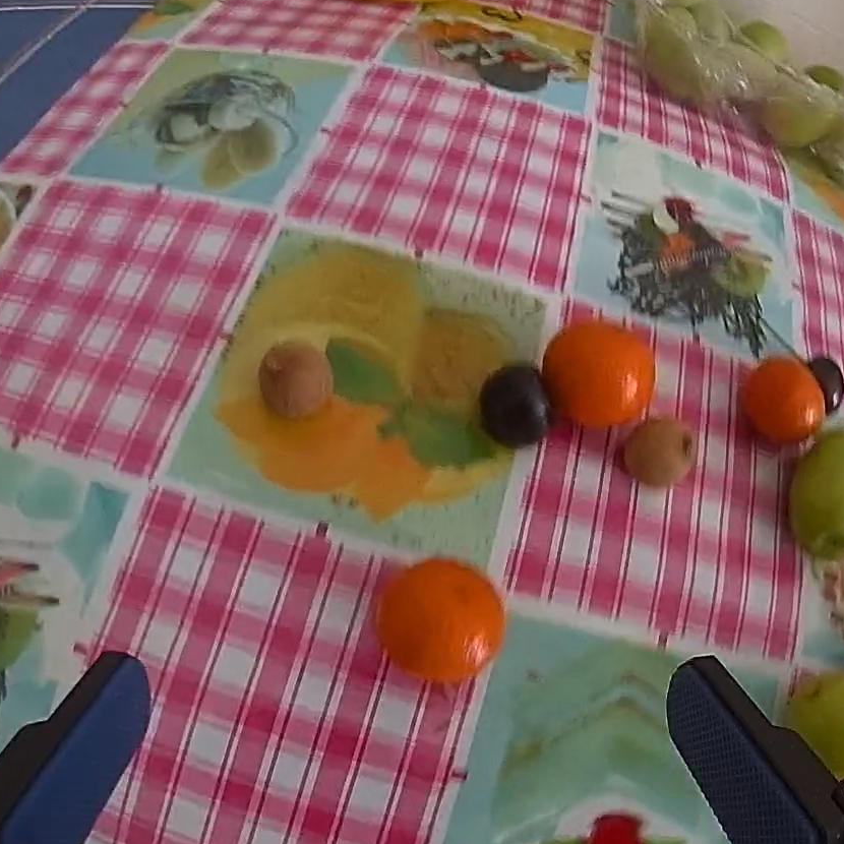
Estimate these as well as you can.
the smaller orange located at (440, 612) to the green mango-like fruit located at (830, 493) straight line (cm):
14.8
the green mango-like fruit located at (830, 493) distance from lens (cm):
18.7
distance camera to the smaller orange located at (440, 612) (cm):
16.5
width of the smaller orange located at (440, 612) in scene (cm):
3.5
